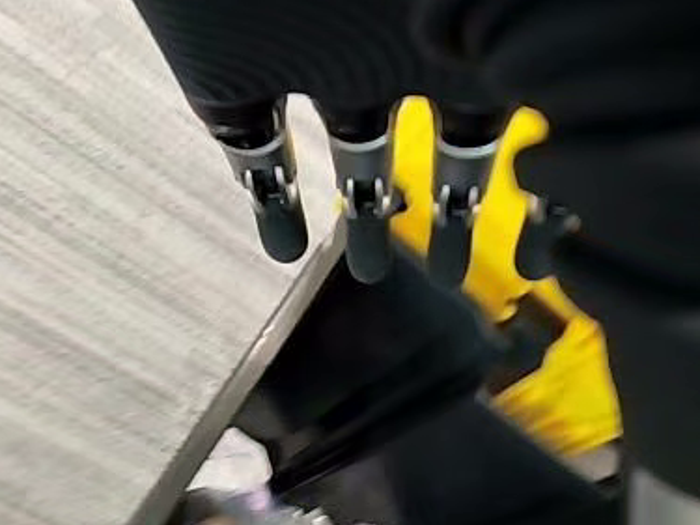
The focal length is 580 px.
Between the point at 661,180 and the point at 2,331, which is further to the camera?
the point at 2,331

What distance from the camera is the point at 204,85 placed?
10.6 centimetres

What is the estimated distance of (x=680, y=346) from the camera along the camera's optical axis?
59mm

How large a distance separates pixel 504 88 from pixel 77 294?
665 mm

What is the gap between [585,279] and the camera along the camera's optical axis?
68 millimetres

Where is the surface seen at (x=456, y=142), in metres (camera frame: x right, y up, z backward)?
(0.027, 0.030, -0.151)

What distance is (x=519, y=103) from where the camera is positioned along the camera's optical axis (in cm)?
6.7

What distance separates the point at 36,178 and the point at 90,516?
36.1 cm

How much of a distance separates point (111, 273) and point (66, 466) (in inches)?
8.07

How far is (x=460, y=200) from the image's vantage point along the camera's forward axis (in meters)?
0.170

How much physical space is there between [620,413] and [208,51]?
80 mm

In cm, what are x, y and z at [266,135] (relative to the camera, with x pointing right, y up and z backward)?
(-1.8, 2.8, -14.5)

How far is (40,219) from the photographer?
0.689m

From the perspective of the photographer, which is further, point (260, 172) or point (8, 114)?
point (8, 114)

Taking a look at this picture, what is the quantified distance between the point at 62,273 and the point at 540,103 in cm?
68.0

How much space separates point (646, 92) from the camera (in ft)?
0.165

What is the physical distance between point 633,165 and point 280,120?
0.330 feet

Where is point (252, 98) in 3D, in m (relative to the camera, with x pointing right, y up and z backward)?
(-0.015, 0.027, -0.109)

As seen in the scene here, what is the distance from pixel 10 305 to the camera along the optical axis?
636 mm

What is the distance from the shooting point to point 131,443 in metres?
0.598

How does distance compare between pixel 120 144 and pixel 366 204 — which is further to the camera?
pixel 120 144

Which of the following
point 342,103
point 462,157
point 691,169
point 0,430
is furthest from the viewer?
point 0,430

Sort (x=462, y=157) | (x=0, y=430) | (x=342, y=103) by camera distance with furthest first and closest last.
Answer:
1. (x=0, y=430)
2. (x=462, y=157)
3. (x=342, y=103)
